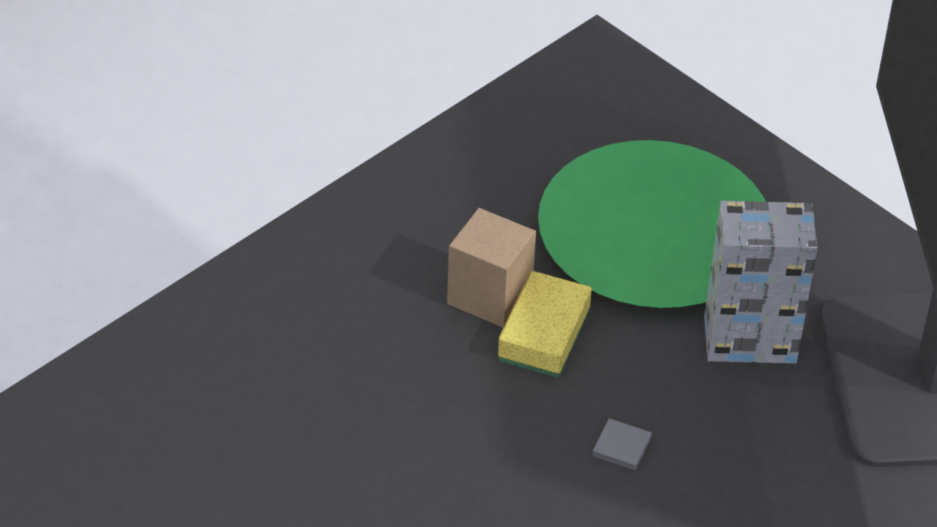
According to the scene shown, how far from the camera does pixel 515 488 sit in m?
2.440

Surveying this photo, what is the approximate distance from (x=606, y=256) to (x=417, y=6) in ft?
5.366

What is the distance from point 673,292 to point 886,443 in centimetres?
27.8

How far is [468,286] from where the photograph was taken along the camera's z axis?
2567 millimetres

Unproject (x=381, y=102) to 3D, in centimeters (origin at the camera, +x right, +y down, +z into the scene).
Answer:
(-14.0, -25.8, 405.1)

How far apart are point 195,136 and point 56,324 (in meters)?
0.439

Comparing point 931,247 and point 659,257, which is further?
point 659,257

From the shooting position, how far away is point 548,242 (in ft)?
8.659

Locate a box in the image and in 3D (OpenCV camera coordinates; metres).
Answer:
(760, 281), at (0.285, 0.018, 2.472)

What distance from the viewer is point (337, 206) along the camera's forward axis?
269.7cm

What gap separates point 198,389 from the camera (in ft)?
8.255

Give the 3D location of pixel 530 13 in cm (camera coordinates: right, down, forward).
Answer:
(10.3, -41.6, 421.0)

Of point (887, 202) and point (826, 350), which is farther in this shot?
point (887, 202)

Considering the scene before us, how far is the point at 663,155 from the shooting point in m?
2.741

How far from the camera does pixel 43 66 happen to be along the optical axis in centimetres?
408.9

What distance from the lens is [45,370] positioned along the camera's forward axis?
2527 millimetres

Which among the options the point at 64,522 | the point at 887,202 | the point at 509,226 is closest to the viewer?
the point at 64,522

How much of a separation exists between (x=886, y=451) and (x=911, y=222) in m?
1.470
